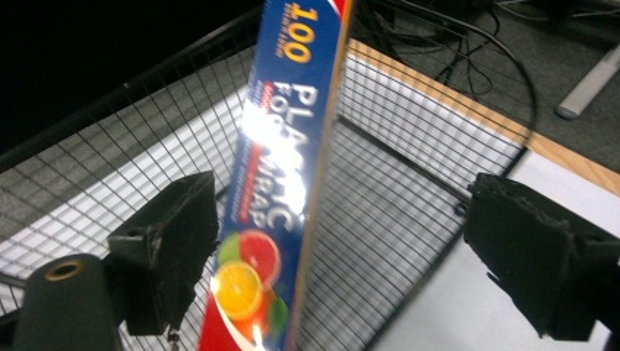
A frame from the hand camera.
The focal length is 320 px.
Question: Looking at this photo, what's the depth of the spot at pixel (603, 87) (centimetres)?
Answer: around 121.8 centimetres

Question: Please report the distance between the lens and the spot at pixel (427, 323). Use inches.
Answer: around 10.2 inches

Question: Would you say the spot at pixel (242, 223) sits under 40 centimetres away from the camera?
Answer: yes

